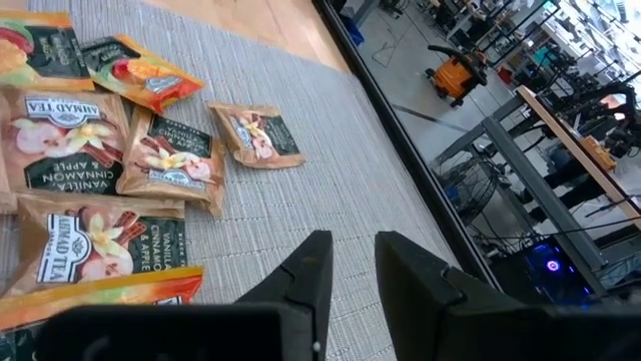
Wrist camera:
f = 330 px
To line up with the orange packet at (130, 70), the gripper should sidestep left.
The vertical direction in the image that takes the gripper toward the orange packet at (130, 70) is up.
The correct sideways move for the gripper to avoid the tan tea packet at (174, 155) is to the right.
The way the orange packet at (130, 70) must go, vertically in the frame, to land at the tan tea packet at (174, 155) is down.
